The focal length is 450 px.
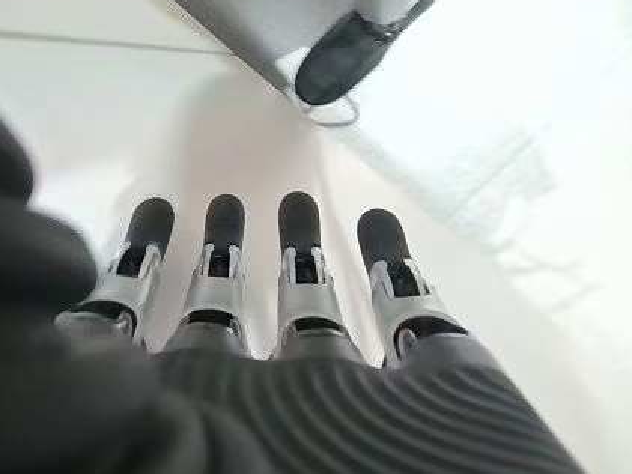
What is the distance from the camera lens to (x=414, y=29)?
1.669 feet

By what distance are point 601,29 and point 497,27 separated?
0.094 m

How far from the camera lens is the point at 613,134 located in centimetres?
52.8

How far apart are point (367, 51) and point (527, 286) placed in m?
0.331

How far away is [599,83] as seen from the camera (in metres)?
0.514

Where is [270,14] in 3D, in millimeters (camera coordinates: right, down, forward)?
(-53, -259, 510)

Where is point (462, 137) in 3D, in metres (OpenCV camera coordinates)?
(0.160, -0.113, 0.541)

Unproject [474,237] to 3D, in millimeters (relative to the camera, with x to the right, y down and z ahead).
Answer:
(181, -2, 575)

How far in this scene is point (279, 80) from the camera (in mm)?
529

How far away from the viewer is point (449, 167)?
553 millimetres

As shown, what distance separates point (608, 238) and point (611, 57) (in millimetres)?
190

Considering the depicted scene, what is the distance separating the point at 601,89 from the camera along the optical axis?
51.5cm

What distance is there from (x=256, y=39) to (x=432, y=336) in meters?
0.506

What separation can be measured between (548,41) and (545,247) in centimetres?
22.2

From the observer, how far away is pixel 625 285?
57.5 cm

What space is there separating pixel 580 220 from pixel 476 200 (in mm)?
106

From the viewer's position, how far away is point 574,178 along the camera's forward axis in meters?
0.546

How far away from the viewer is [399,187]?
56.5 centimetres
